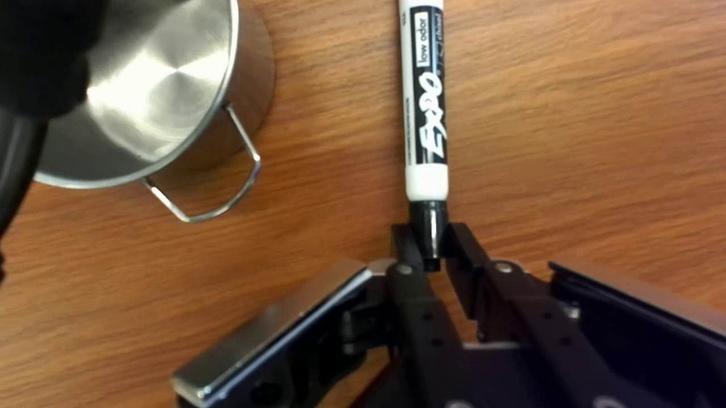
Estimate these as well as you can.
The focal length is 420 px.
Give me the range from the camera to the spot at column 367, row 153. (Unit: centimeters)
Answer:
19.8
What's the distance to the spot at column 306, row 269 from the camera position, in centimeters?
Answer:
20.4
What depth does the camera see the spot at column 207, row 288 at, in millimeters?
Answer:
205
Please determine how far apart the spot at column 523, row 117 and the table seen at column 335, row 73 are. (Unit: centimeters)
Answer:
9.0
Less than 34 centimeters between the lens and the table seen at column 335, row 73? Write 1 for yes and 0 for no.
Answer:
1
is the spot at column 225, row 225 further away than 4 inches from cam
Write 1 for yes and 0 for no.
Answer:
1
